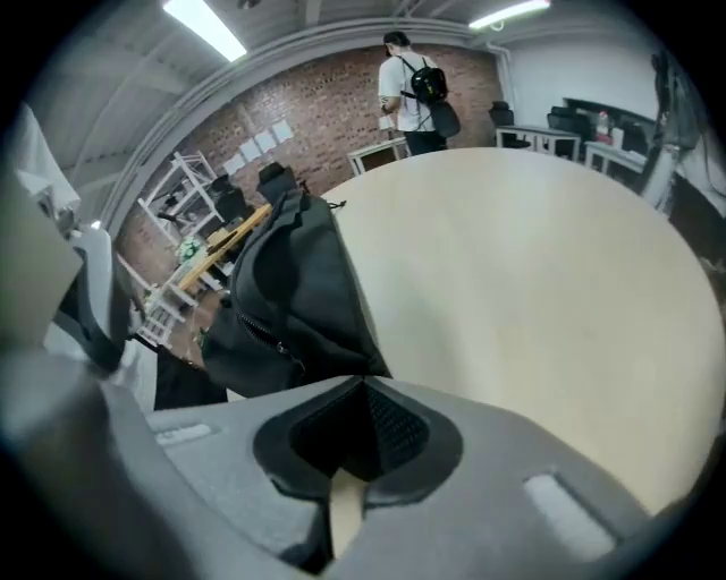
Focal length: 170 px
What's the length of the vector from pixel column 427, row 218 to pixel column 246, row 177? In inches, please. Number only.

121.8

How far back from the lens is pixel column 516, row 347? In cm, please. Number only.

10.1

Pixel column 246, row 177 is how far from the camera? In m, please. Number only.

2.030

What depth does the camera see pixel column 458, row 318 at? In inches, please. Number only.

5.3

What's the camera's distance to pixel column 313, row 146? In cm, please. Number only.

205.9

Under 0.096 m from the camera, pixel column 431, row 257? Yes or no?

No

